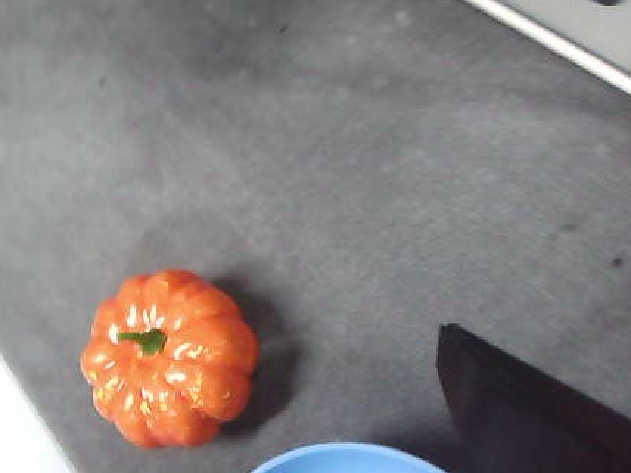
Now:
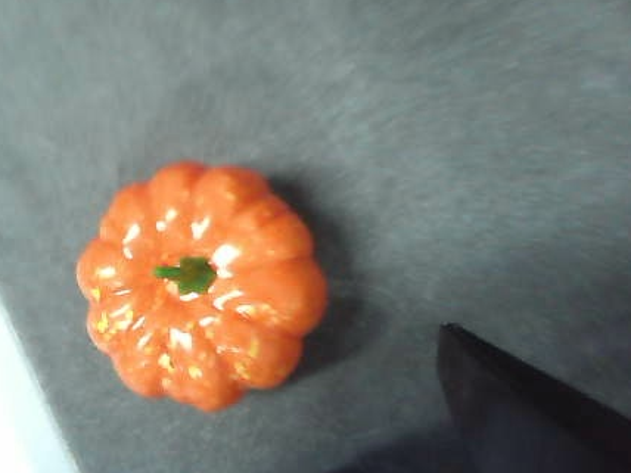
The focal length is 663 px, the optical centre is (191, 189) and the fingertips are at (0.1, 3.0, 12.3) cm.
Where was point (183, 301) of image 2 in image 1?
[148, 361]
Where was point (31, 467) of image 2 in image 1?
out of view
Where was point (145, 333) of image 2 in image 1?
[128, 391]
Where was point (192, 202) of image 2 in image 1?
[143, 295]
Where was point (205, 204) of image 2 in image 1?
[151, 293]
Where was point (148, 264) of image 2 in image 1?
[122, 343]
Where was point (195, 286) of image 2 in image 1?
[153, 347]
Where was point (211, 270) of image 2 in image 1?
[160, 333]
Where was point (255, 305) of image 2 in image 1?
[194, 349]
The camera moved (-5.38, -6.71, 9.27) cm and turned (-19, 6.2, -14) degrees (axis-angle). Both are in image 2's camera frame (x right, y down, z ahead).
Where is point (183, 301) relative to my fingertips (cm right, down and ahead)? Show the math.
In image 1: (148, 361)
Lens distortion: small
With the camera's turn undone = (148, 361) rotated by (19, -6.2, 14) degrees = (64, 116)
Parallax in y = 116 − 301 = -185 px
Pixels from centre = 116 − 189 = -73 px
Depth = (focal length × move down − pixels from centre × move ahead) / parallax = (663 × (-6.71) − (-73) × 9.27) / (-185) = (-4448.73 − (-676.71)) / (-185) = -3772.02 / (-185) = 20.4 cm
Right of the camera = (x − centre x) × depth / focal length = (183 − 191) × 20.4 / 663 = -0.2 cm
Down from the camera = (y − centre y) × depth / focal length = (301 − 189) × 20.4 / 663 = 3.4 cm
Offset = (right, down, depth) − fingertips = (-0.2, 3.4, 20.4) − (0.1, 3.0, 12.3) = (-0.3, 0.4, 8.1) cm
If I closed now, would that point be between the fingertips? no
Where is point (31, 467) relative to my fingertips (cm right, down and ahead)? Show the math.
In image 1: out of view, so can't triangulate
Depth ≈ 25.8 cm
Right of the camera = (x − centre x) × depth / focal length = (31 − 191) × 25.8 / 663 = -6.2 cm
Down from the camera = (y − centre y) × depth / focal length = (467 − 189) × 25.8 / 663 = 10.8 cm
Offset = (right, down, depth) − fingertips = (-6.2, 10.8, 25.8) − (0.1, 3.0, 12.3) = (-6.3, 7.8, 13.5) cm
If I closed now, would that point be between the fingertips? no
